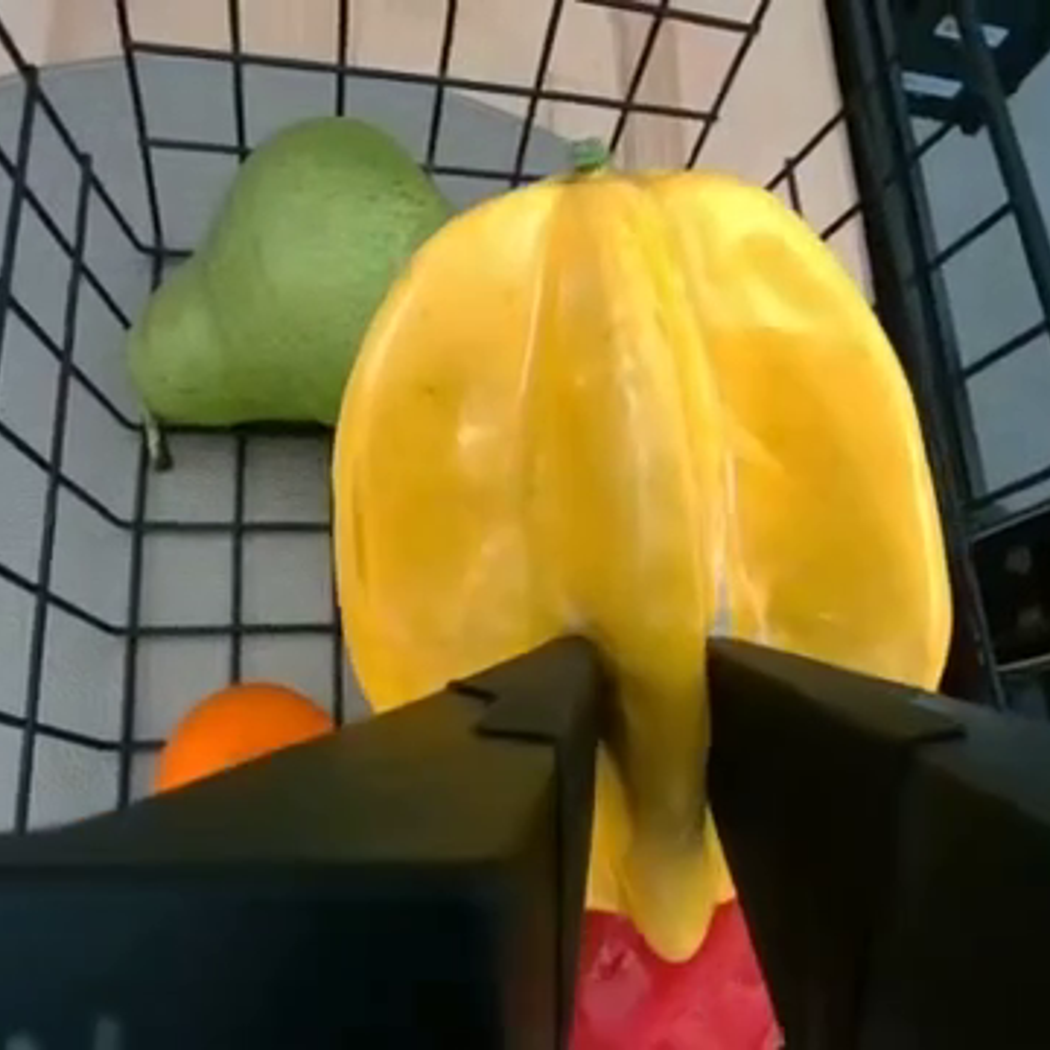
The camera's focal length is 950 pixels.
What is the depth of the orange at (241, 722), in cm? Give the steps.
Physical size ≈ 3.3 cm
Edges: (160, 752), (308, 699)
Apparent size = √((308 − 160)² + (752 − 699)²) = 157 px
Depth = focal length × physical size ÷ apparent size = 950 × 3.3 ÷ 157 = 20.0 cm
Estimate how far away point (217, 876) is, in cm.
3.6
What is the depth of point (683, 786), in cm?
10.1
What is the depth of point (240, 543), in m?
0.26
